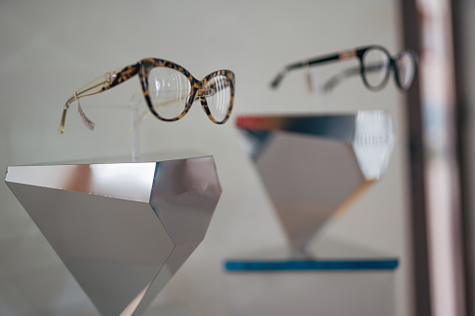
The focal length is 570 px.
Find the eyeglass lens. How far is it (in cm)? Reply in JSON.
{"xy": [168, 91], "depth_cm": 43.2}
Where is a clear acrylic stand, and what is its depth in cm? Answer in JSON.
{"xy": [135, 126], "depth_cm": 48.0}
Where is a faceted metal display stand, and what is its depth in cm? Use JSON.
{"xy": [317, 163], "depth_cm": 58.4}
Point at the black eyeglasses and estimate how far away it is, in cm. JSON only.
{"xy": [368, 68], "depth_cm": 61.7}
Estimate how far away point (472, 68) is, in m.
0.810
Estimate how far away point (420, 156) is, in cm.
80.4
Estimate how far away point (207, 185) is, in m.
0.445
